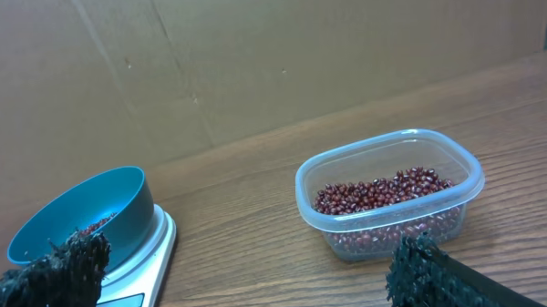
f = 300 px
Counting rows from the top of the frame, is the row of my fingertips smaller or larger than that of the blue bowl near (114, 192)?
larger
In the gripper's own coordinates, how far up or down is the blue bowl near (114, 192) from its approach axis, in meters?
down by 0.180
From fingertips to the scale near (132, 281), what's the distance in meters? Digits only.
0.303
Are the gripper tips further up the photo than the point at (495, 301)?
yes
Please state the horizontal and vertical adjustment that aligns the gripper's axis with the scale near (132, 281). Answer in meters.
left by 0.138 and down by 0.213
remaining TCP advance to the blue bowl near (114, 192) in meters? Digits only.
0.296
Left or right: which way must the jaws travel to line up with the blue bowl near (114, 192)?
left
